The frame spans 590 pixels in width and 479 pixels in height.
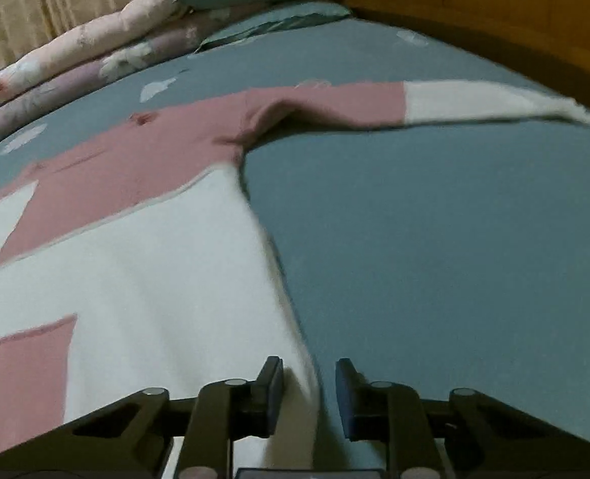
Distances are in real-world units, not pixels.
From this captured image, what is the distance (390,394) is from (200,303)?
135mm

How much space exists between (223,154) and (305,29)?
0.714 meters

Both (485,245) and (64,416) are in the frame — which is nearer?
(64,416)

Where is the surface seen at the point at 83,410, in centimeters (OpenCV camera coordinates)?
(-11.3, 8.6, 16.1)

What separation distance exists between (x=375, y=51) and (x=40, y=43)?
2.312m

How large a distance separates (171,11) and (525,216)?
3.320 ft

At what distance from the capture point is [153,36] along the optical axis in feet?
2.910

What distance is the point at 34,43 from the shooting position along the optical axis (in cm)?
172.6

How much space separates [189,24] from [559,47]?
901 mm

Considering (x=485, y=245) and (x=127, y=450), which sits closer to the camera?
(x=127, y=450)

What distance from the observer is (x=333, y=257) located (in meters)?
0.210

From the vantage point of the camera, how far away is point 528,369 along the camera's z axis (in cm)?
13.5

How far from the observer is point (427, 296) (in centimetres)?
17.8

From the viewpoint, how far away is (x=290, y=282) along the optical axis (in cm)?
20.3

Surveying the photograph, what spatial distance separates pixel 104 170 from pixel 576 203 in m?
0.440

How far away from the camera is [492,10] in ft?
1.432

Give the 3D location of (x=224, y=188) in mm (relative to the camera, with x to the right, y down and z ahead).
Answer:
(-51, -38, 271)

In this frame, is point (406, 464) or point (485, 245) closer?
point (406, 464)

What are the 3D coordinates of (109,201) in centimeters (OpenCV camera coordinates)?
(-17.0, -3.8, 31.7)

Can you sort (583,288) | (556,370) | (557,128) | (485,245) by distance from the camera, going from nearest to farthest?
1. (556,370)
2. (583,288)
3. (485,245)
4. (557,128)

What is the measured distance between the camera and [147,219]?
27.5cm

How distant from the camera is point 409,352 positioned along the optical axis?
0.512 ft

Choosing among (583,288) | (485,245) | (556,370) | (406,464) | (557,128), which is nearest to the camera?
(406,464)
